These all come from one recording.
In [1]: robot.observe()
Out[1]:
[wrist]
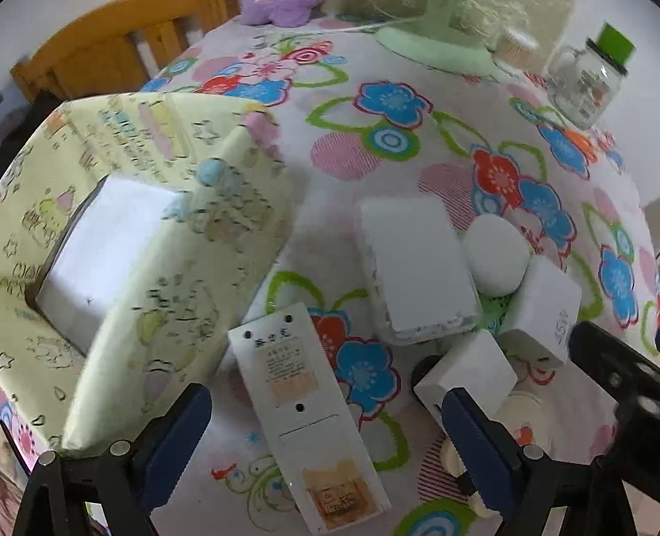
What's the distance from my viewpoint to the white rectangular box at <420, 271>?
15.2 centimeters
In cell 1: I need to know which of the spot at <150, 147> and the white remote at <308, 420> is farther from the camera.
The spot at <150, 147>
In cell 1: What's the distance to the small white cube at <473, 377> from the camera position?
12.8 centimeters
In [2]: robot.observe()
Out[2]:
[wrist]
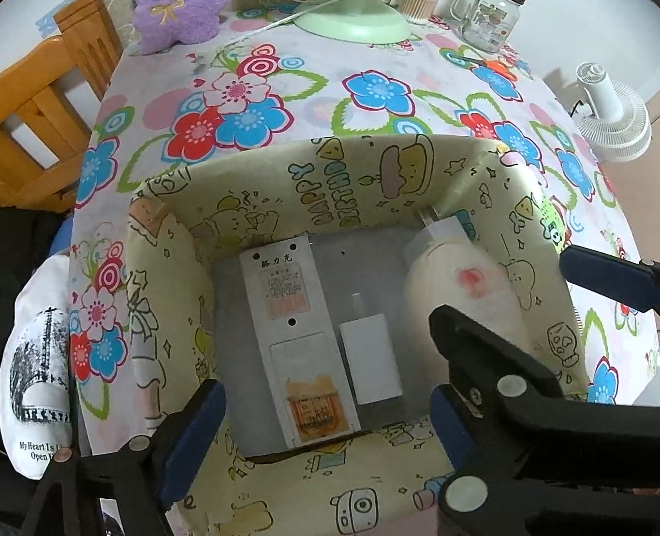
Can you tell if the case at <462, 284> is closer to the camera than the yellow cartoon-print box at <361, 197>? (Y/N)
Y
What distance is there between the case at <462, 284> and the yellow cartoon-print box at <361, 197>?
7.2 centimeters
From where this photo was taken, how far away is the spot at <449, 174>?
15.6 centimeters
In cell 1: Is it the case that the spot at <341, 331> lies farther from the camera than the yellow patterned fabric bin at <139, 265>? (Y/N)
Y
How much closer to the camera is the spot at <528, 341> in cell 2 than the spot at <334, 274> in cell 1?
4.5 centimeters
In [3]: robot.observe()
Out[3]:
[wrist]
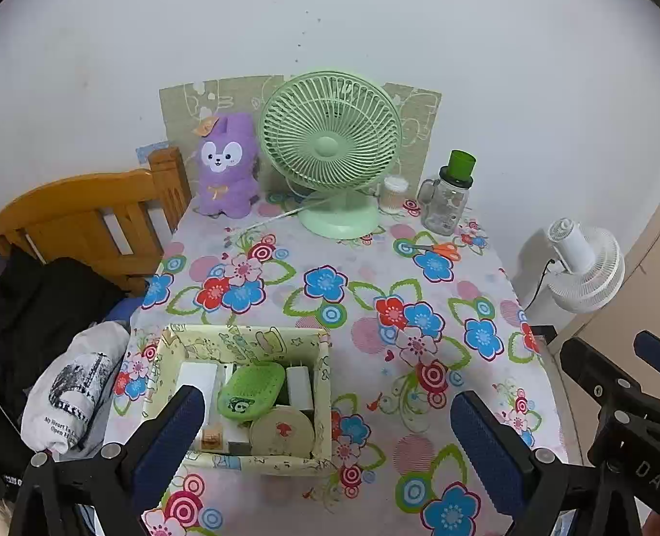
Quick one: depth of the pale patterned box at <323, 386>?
28.4 centimeters
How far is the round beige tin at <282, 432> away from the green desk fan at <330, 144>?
38.3 centimeters
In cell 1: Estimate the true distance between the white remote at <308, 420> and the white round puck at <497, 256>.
14.4 centimeters
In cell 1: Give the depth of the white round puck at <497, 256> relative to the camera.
16.3 centimeters
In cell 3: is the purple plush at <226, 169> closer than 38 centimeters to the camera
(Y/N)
N
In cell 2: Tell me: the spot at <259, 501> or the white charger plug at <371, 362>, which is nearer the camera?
The spot at <259, 501>
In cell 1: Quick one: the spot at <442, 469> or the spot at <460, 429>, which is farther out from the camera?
The spot at <442, 469>
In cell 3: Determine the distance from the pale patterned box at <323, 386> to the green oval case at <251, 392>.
8.9 centimeters
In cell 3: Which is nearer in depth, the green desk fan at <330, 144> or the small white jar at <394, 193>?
The green desk fan
